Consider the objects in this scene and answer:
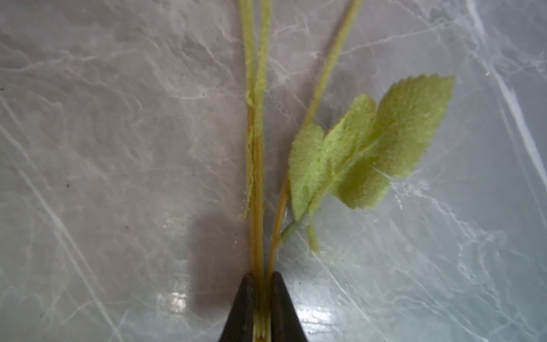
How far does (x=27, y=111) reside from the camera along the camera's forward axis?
0.263 ft

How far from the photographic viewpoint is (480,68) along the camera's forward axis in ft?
0.34

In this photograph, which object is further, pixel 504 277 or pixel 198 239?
pixel 504 277

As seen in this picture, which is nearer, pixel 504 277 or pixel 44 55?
pixel 44 55

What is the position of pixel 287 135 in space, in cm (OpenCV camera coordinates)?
(0.6, -1.5, 9.5)

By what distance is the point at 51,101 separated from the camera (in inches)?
3.19

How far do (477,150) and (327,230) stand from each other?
84 millimetres

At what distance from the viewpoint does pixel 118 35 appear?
8.2 centimetres

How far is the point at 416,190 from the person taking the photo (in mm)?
106

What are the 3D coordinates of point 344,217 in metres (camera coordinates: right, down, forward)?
(0.033, 0.021, 0.102)

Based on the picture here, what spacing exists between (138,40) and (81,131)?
43 millimetres

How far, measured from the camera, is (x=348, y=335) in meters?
0.11

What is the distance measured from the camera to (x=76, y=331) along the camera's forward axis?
9.0cm

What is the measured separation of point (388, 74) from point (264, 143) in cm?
6.5

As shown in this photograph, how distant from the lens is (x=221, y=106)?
90mm

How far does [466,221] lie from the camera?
11.1cm

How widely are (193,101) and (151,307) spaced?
0.293 feet

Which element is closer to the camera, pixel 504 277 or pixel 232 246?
pixel 232 246

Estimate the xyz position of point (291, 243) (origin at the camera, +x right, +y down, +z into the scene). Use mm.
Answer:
(8, 32, 100)

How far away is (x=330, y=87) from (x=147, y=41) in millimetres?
82

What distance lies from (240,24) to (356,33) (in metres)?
0.05
